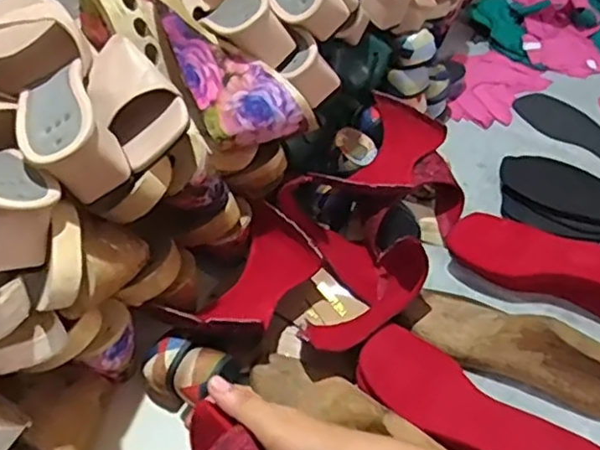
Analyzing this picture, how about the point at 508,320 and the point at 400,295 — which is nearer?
the point at 508,320

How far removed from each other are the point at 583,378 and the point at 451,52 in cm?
61.7

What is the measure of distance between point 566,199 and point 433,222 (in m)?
0.171

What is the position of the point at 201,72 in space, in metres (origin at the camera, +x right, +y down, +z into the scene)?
(-0.093, -0.147, 0.610)

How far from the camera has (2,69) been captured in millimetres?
579

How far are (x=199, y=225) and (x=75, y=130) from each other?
0.184 meters

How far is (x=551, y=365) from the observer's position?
57.2 cm

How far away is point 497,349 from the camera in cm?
59.2

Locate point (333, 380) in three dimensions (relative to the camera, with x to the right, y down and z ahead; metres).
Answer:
(0.031, 0.142, 0.580)

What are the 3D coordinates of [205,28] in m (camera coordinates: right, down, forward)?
(-0.090, -0.190, 0.613)

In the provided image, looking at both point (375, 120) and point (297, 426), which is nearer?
point (297, 426)

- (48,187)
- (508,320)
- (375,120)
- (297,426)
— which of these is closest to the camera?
(297,426)

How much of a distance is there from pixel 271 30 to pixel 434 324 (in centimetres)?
33.3

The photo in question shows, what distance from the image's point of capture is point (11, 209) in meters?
0.442

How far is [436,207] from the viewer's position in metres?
0.737

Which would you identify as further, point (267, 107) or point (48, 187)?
point (267, 107)

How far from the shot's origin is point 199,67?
0.610 meters

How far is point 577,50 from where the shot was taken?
39.11 inches

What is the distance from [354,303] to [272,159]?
177mm

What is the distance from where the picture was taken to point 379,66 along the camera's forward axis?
2.602 feet

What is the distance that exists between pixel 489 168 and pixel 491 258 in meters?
0.174

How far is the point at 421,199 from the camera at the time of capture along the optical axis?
2.562 feet

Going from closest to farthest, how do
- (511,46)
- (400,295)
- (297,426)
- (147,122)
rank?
(297,426)
(147,122)
(400,295)
(511,46)
